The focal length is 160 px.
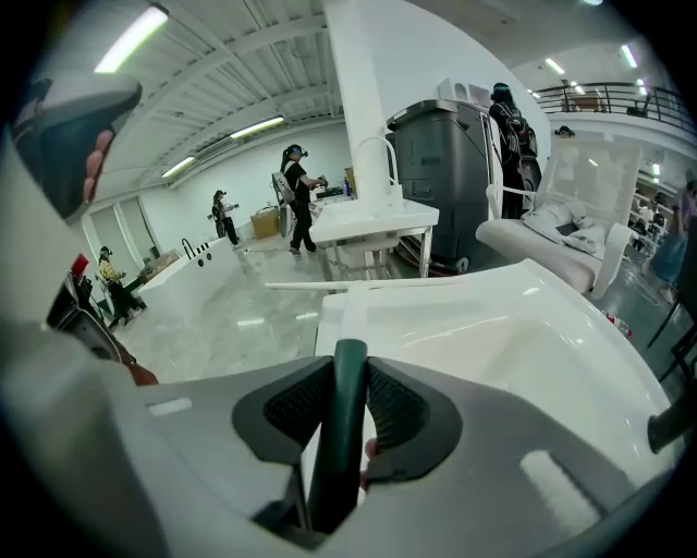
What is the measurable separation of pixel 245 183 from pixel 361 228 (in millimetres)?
4988

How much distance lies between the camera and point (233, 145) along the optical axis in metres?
3.092

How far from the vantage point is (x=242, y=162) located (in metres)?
3.475

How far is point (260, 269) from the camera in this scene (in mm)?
2336

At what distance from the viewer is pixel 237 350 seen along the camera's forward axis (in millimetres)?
1121

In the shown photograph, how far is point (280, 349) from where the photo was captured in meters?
1.098

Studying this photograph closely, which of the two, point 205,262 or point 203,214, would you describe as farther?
point 203,214

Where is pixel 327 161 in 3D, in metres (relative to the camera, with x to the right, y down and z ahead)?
(-0.609, -3.021, 3.769)

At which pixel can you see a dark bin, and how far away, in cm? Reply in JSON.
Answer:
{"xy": [442, 164], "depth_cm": 70.8}

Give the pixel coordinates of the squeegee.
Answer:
[340, 447]

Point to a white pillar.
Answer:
(358,98)

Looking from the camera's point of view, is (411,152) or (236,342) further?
(236,342)

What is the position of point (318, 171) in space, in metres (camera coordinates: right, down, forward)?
(-0.845, -2.790, 3.871)

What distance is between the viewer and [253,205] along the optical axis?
4088 mm

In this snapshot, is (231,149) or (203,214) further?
(203,214)

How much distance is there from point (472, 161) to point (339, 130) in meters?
4.260

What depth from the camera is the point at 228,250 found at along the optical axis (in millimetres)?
2457

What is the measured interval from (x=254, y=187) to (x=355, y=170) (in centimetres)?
420.5

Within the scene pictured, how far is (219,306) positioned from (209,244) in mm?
1114

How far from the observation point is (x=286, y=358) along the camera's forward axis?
1.031m
